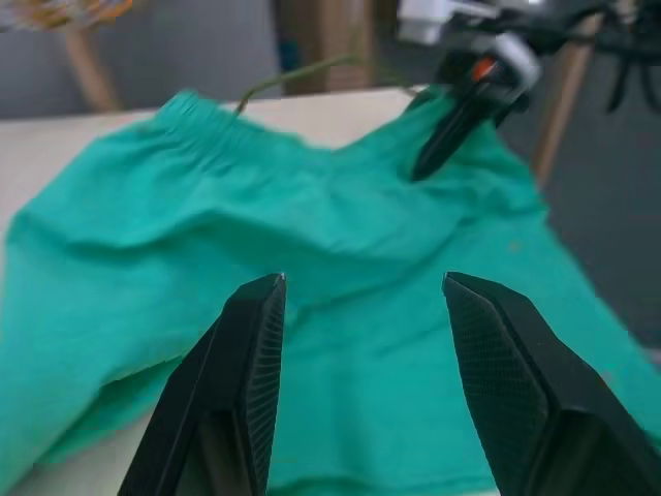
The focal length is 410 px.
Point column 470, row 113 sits 11 inches from the camera.
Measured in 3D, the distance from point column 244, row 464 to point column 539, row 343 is 2 inches.
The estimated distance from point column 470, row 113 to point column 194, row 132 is 7 inches.
